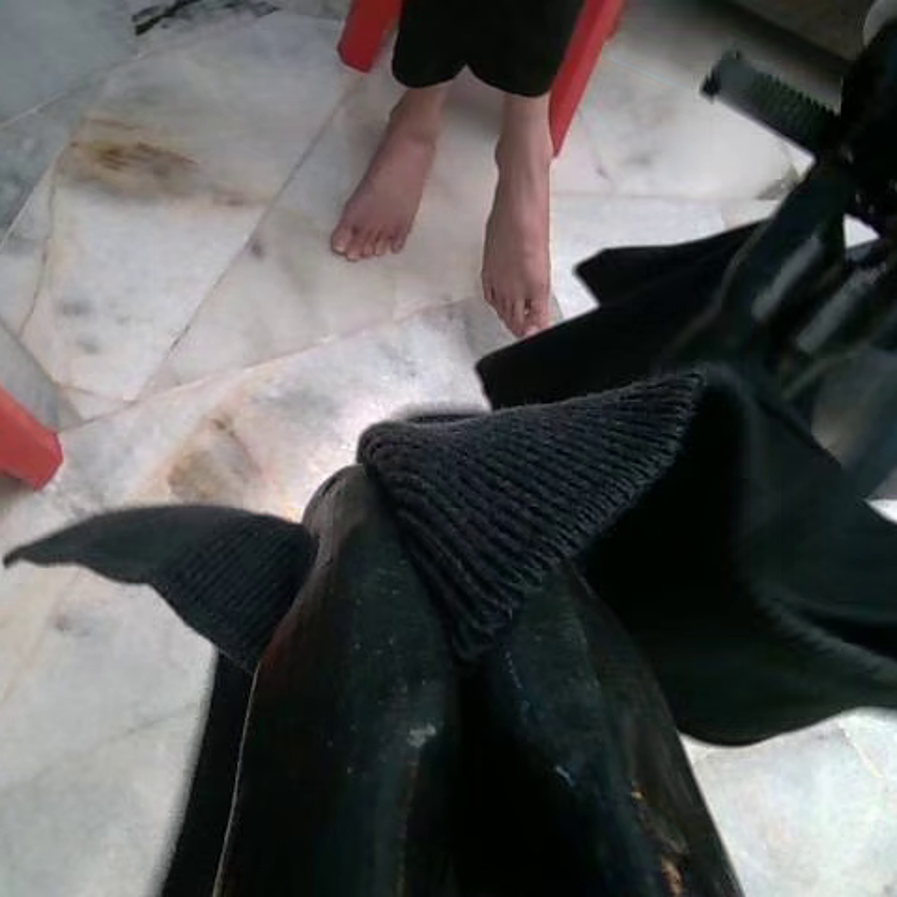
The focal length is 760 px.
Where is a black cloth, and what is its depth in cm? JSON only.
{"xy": [509, 42], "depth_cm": 69.8}
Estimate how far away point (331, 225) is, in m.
0.891
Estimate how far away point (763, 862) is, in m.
0.711
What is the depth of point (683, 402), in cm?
7.3
